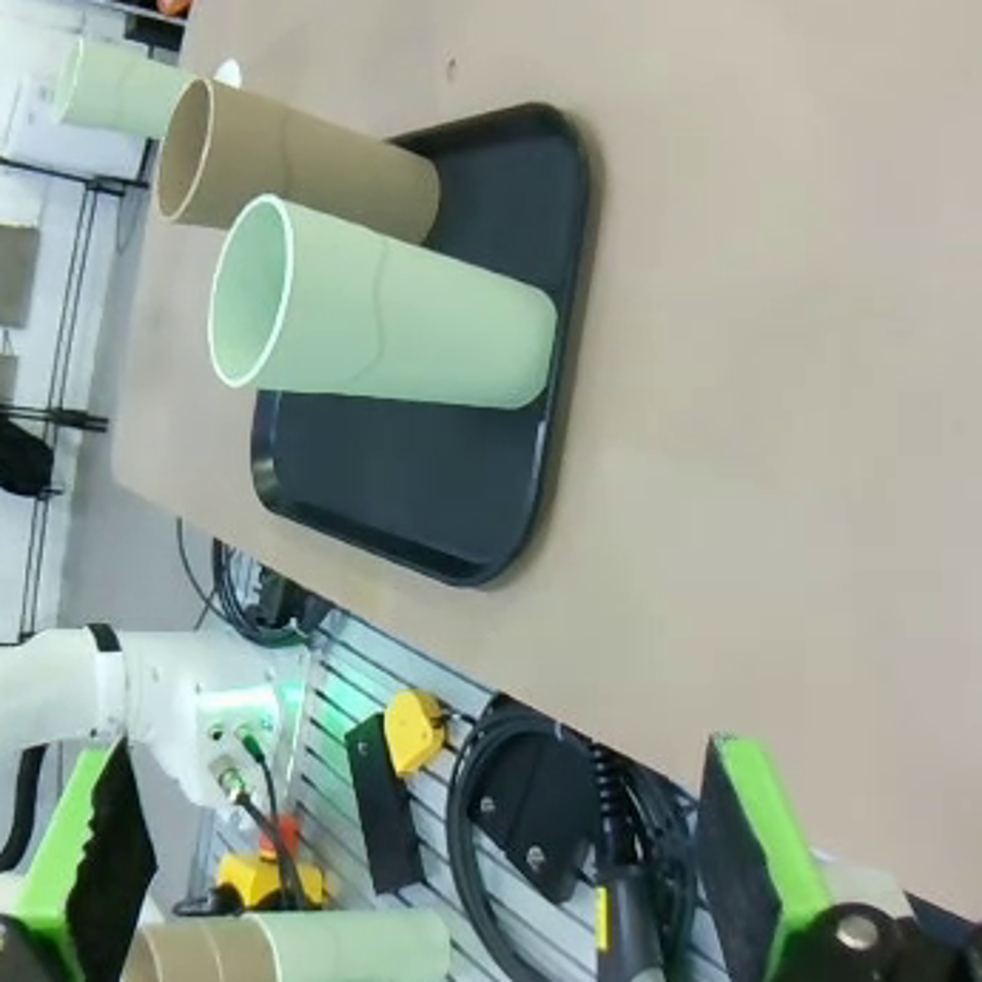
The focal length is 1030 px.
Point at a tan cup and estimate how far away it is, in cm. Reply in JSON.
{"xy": [234, 143], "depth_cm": 53.1}
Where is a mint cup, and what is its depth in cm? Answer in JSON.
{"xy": [328, 305], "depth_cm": 42.9}
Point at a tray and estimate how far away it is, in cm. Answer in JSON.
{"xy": [431, 485], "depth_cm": 60.0}
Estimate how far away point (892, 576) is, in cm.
34.7
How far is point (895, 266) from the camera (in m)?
0.355
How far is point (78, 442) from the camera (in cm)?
420.8
